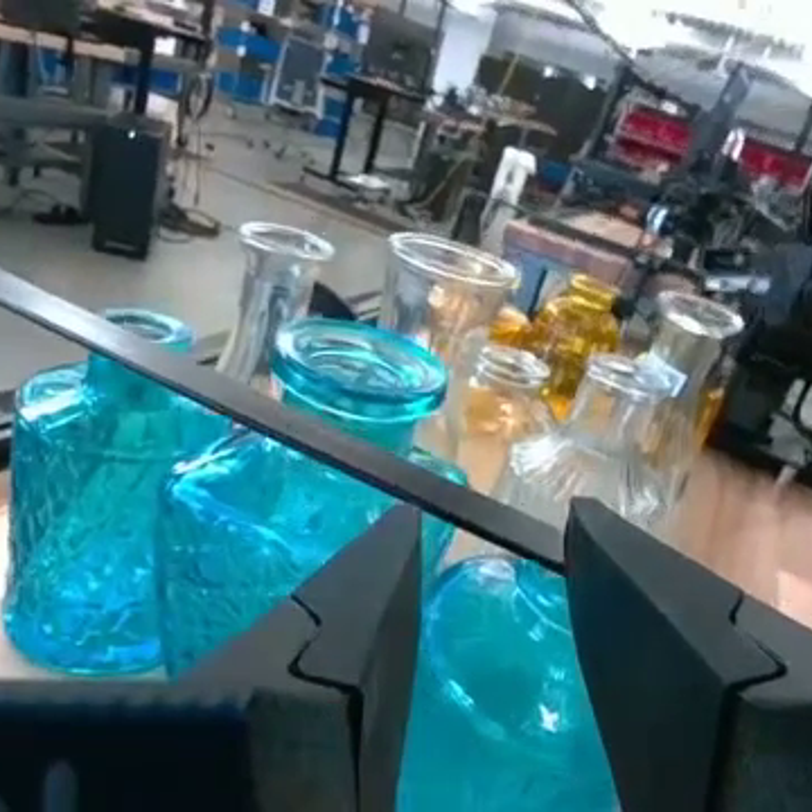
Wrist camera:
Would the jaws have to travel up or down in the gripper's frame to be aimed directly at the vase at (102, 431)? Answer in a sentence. The gripper should go down.
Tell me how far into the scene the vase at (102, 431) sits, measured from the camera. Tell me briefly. About 20.8 cm from the camera.
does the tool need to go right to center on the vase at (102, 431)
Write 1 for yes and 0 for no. 0
